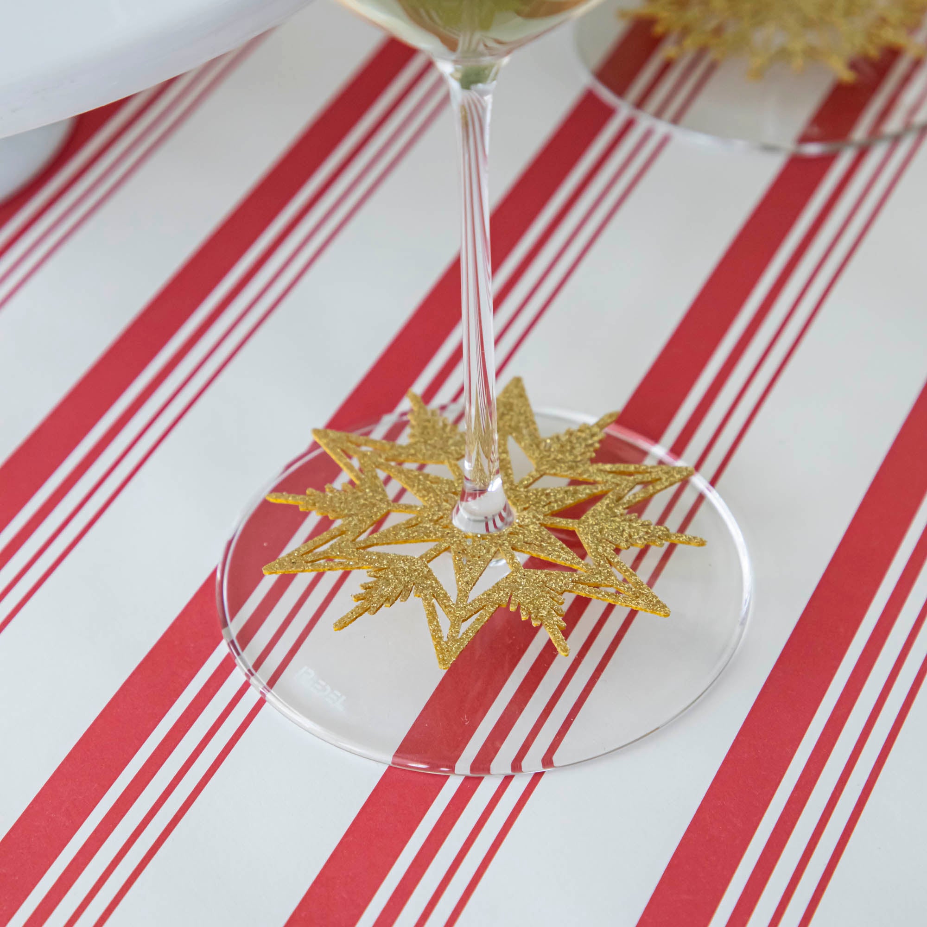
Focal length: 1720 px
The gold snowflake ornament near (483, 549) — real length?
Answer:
78 millimeters.
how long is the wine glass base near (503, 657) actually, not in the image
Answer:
89 millimeters.
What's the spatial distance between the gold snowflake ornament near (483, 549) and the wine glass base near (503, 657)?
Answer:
20 millimeters.
